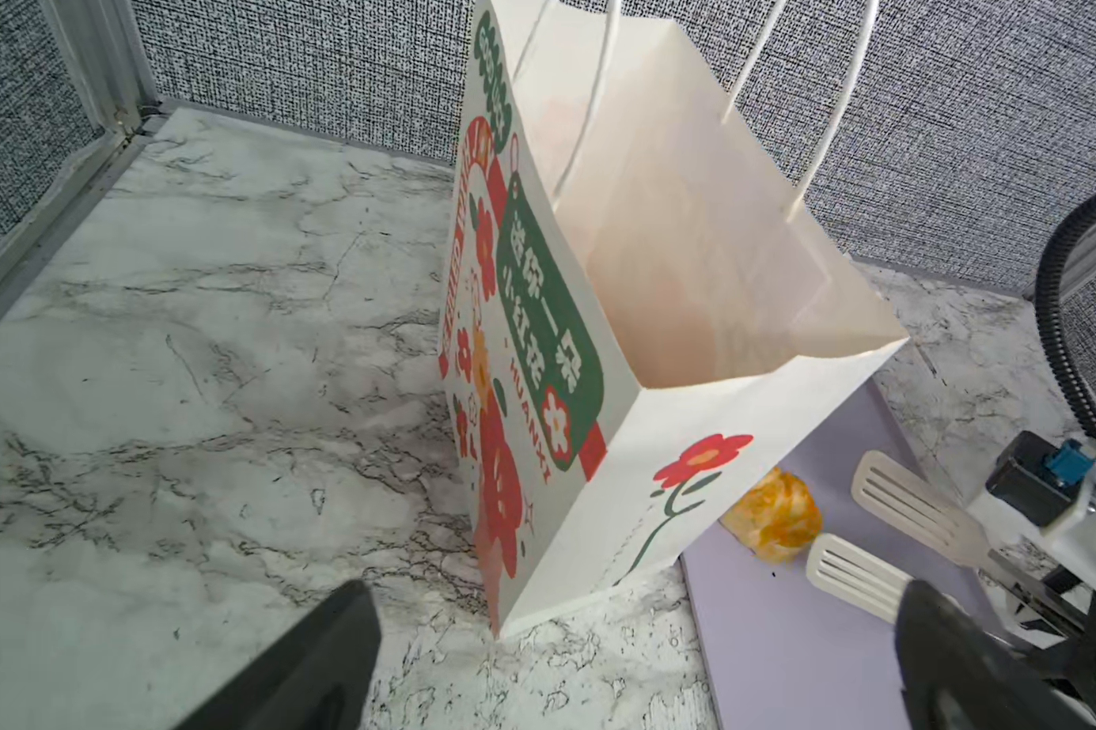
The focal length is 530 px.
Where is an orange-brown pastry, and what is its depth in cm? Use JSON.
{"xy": [775, 521], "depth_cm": 37.9}
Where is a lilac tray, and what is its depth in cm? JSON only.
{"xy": [801, 660], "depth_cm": 36.2}
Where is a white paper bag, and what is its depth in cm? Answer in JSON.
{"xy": [589, 445], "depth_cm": 16.0}
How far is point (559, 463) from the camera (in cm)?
18.4
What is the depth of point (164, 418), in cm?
32.6
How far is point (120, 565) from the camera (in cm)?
27.8
